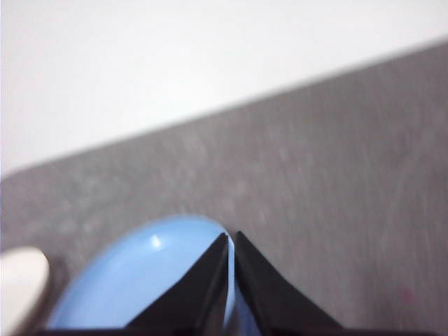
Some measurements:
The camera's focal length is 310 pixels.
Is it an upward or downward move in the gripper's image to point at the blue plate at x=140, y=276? down
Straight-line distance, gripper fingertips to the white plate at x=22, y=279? 41.3 cm
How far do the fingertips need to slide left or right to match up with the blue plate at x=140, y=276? 9.9 cm left
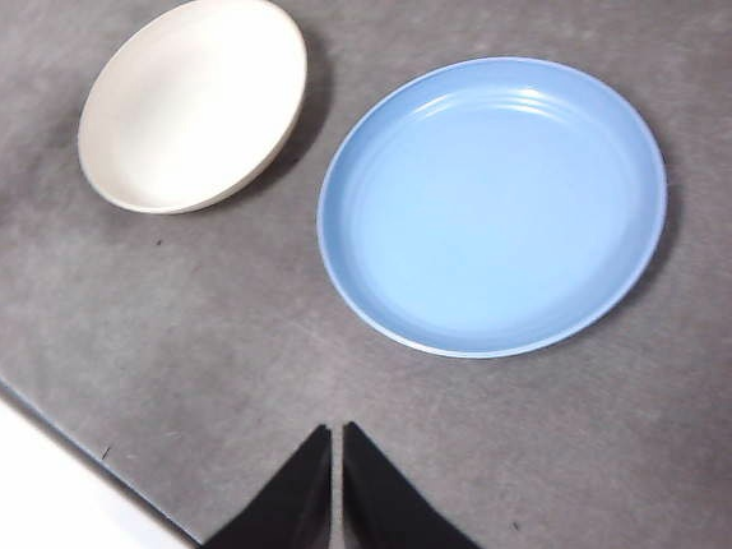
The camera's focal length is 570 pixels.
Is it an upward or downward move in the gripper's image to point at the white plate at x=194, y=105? up
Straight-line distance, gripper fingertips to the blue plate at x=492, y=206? 27.5 cm
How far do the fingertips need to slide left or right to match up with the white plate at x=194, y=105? 11.4 cm left
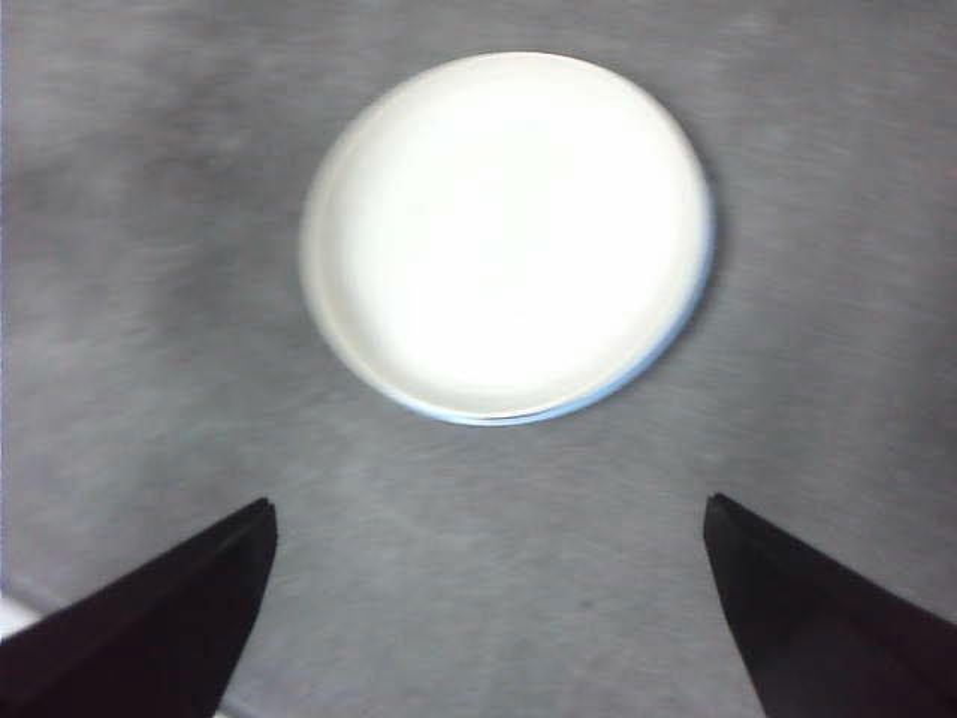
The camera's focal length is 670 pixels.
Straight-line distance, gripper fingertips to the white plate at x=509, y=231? 27.4 cm
